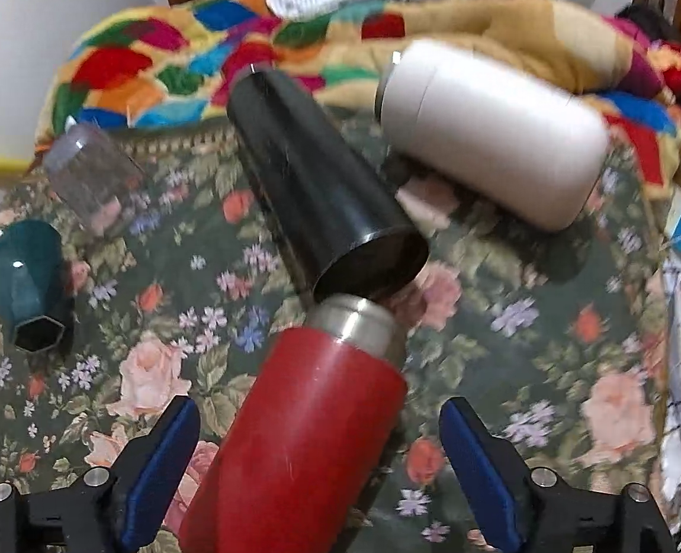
[request] From the camera, how far is the floral table cloth at <506, 344>? A rough figure will do.
[reply] 0.18 m.
[request] From this vantage point, how far off is the red cup at <304, 450>? A rough figure will do.
[reply] 0.11 m.
[request] Quick one: depth of point <494, 132>? A rough figure will do.
[reply] 0.17 m.
[request] Report the depth value at point <494, 495>. A rough figure will do.
[reply] 0.07 m.
